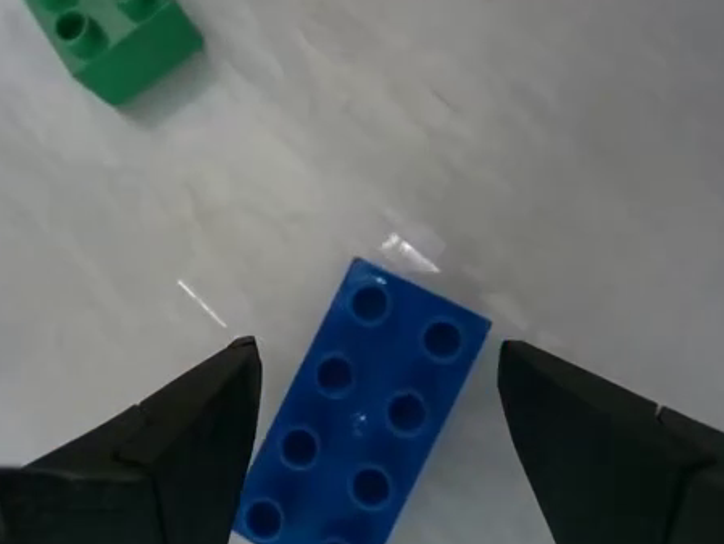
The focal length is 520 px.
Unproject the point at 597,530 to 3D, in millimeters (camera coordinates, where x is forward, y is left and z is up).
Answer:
(76, -33, -37)

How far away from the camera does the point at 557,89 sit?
132mm

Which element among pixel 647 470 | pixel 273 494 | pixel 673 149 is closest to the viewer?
pixel 647 470

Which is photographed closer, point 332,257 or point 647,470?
point 647,470

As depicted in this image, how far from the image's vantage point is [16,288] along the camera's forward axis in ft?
0.452

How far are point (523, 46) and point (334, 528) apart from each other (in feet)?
0.401

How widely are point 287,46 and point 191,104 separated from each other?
0.030 meters

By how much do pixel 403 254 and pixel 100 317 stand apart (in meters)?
0.082

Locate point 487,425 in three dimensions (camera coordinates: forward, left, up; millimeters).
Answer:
(125, -29, -36)

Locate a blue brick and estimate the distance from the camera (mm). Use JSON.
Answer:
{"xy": [363, 410], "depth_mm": 108}

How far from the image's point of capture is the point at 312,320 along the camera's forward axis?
0.428ft

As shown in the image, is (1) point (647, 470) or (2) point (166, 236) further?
(2) point (166, 236)

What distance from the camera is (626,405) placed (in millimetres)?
77

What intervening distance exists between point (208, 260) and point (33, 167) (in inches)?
2.33

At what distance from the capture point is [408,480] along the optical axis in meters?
0.107

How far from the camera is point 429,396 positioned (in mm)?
108

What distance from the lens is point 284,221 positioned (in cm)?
13.4

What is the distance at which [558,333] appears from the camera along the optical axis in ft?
0.414
